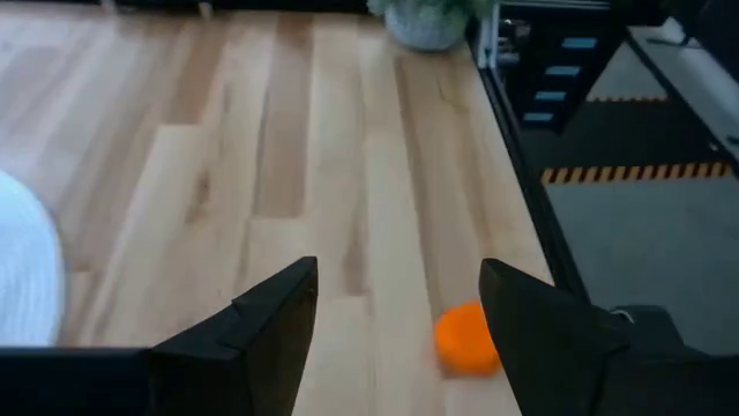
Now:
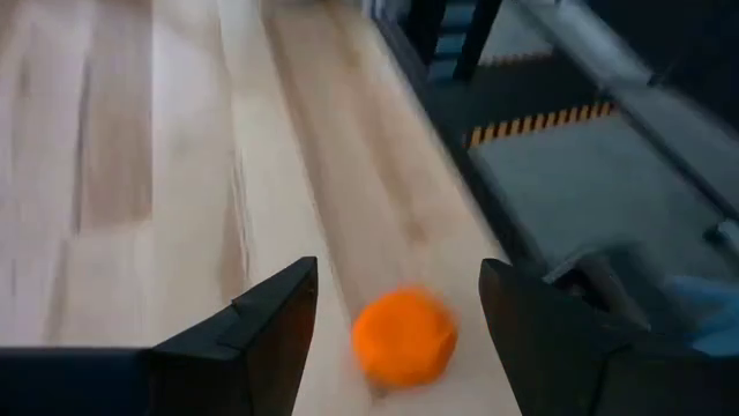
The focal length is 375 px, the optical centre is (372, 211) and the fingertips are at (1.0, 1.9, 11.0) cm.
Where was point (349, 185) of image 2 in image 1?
[445, 214]
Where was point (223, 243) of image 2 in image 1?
[350, 243]
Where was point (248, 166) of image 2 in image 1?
[372, 190]
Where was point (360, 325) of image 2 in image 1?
[443, 326]
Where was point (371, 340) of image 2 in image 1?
[448, 338]
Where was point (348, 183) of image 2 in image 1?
[445, 212]
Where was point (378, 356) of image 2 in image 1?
[452, 351]
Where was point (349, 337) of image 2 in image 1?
[431, 334]
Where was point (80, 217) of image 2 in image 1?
[257, 205]
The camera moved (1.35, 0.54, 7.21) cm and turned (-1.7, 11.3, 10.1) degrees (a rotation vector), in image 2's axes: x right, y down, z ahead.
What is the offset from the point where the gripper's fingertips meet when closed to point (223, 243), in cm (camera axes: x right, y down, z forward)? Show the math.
Same point in image 1: (350, 243)
Lens distortion: small
With the camera's turn undone = (350, 243) rotated by (1.7, -11.3, -10.1) degrees = (280, 243)
Disparity in x = 280 − 223 = 57 px
Pixels from centre = 280 − 372 = -92 px
Depth = (focal length × move right − pixels from centre × move ahead) ÷ disparity = (375 × 1.35 − (-92) × 7.21) ÷ 57 = (506.25 − (-663.32)) ÷ 57 = 1169.57 ÷ 57 = 20.5 cm
Right of the camera = (x − centre x) × depth ÷ focal length = (223 − 372) × 20.5 ÷ 375 = -8.1 cm
Down from the camera = (y − centre y) × depth ÷ focal length = (243 − 211) × 20.5 ÷ 375 = 1.7 cm
From the fingertips = (right, down, depth) − fingertips = (-8.1, 1.7, 20.5) − (1.0, 1.9, 11.0) = (-9.1, -0.2, 9.5) cm
If I closed now, would that point be between the fingertips? no
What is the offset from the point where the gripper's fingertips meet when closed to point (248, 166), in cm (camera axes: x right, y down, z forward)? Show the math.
Same point in image 1: (372, 190)
Lens distortion: small
With the camera's turn undone = (372, 190) rotated by (1.7, -11.3, -10.1) degrees = (293, 185)
Disparity in x = 293 − 248 = 45 px
Pixels from centre = 293 − 372 = -79 px
Depth = (focal length × move right − pixels from centre × move ahead) ÷ disparity = (375 × 1.35 − (-79) × 7.21) ÷ 45 = (506.25 − (-569.59)) ÷ 45 = 1075.84 ÷ 45 = 23.9 cm
Right of the camera = (x − centre x) × depth ÷ focal length = (248 − 372) × 23.9 ÷ 375 = -7.9 cm
Down from the camera = (y − centre y) × depth ÷ focal length = (166 − 211) × 23.9 ÷ 375 = -2.9 cm
From the fingertips = (right, down, depth) − fingertips = (-7.9, -2.9, 23.9) − (1.0, 1.9, 11.0) = (-8.9, -4.8, 12.9) cm
If I closed now, would that point be between the fingertips? no
